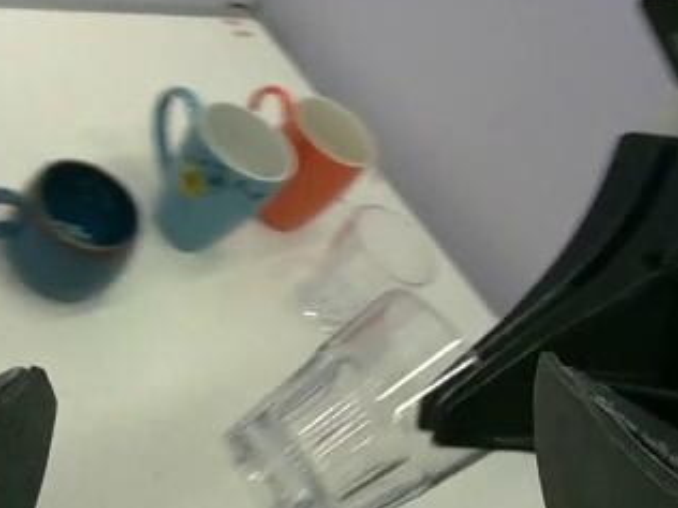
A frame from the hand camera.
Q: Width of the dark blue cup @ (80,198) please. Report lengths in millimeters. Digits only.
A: 90
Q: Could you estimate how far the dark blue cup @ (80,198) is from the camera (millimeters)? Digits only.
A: 577
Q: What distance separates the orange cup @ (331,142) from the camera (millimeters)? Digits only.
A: 737
